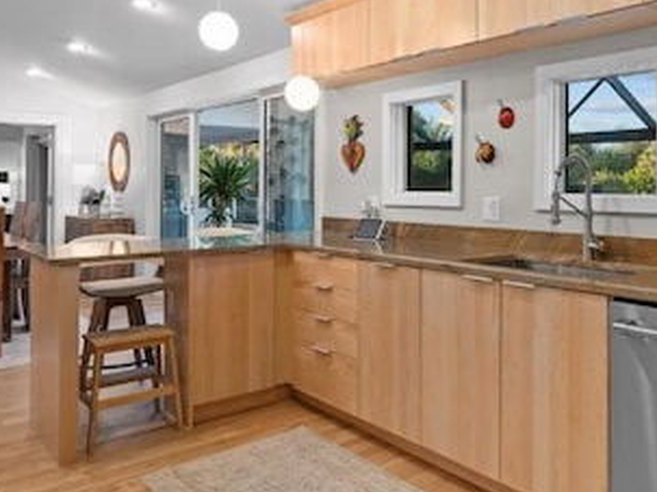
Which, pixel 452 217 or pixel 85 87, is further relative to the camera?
pixel 85 87

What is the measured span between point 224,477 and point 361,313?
88 cm

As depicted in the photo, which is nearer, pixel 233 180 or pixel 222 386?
pixel 222 386

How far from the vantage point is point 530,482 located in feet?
7.46

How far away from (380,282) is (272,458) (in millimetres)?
896

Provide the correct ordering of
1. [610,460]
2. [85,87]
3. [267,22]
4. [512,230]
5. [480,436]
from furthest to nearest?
1. [85,87]
2. [267,22]
3. [512,230]
4. [480,436]
5. [610,460]

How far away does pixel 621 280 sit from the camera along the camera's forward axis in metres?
2.10

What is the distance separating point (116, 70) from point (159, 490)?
537cm

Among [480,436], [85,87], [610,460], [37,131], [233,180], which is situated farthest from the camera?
[37,131]

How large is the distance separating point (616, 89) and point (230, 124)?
4408 mm

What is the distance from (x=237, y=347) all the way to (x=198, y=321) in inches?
10.1

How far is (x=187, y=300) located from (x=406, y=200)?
1299mm

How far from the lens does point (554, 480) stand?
219 cm

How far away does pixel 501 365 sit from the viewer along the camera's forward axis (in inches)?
92.5

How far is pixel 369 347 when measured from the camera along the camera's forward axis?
3.04 metres

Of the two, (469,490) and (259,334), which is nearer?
(469,490)

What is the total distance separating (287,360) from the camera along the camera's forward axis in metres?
3.67

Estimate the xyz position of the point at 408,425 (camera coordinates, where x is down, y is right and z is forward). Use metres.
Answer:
(0.77, 0.37, 2.84)

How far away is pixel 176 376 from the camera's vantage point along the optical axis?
11.3 feet

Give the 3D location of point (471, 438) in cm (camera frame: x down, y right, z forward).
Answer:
(75, 57, 251)

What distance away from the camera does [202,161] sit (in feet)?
22.1

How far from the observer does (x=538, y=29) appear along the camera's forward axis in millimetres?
2522

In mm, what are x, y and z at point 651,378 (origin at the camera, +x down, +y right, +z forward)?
(400, 973, 1824)
